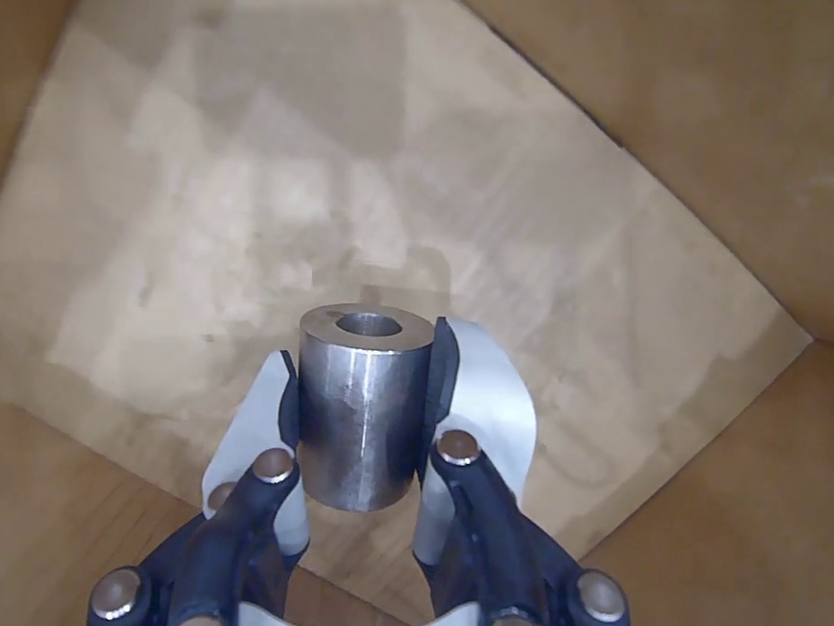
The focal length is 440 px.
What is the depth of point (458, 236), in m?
0.20
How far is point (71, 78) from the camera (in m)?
0.18
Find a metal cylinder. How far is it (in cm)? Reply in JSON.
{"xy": [365, 359], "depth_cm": 10.7}
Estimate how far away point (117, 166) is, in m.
0.19
